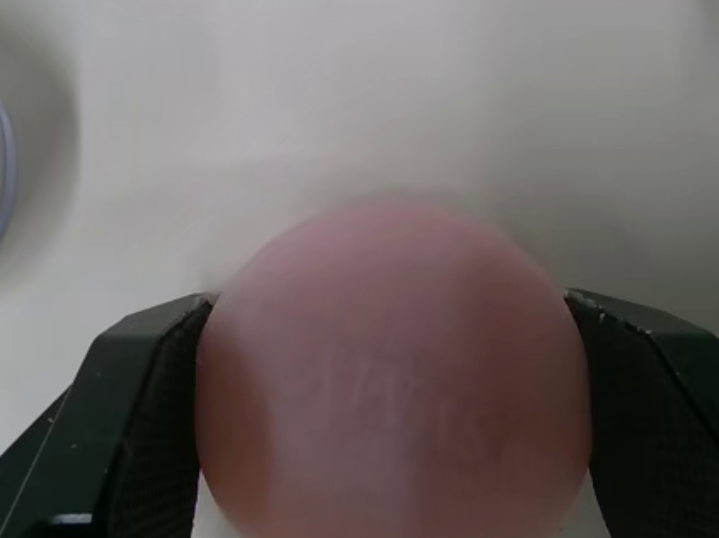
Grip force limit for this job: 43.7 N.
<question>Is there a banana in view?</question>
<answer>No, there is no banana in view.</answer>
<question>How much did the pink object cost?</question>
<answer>Can't tell from the photo.</answer>
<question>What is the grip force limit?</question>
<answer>43.7 N</answer>
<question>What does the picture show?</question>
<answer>A blurry, rounded pink object sits between two black gripper fingers above a pale surface.</answer>
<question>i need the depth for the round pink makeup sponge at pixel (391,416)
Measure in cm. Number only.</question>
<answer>7.5</answer>
